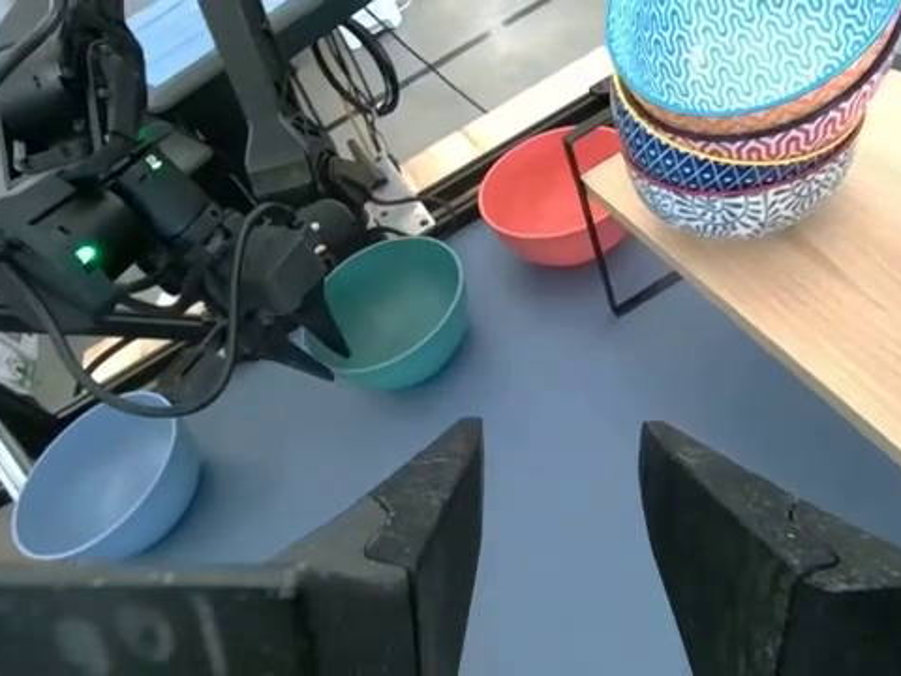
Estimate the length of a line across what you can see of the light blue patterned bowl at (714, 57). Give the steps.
Real span ≈ 9.9 cm
Edges: (612, 59), (856, 59)
Span in pixels = 856 − 612 = 244 px
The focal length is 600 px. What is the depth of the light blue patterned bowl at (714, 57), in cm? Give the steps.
Depth = focal length × real span / span in pixels = 600 × 9.9 / 244 = 24.3 cm
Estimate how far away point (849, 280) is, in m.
0.305
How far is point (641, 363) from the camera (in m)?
0.508
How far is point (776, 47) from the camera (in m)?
0.263
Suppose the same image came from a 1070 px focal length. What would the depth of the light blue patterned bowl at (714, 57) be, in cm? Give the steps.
Depth = focal length × real span / span in pixels = 1070 × 9.9 / 244 = 43.4 cm
